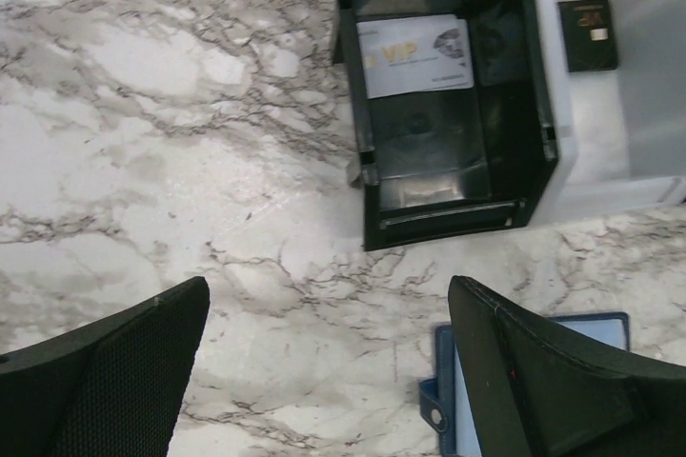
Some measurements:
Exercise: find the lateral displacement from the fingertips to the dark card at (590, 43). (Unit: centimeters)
20 centimeters to the right
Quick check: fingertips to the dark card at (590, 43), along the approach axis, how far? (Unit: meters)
0.24 meters
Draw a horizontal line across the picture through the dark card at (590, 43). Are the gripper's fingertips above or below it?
below
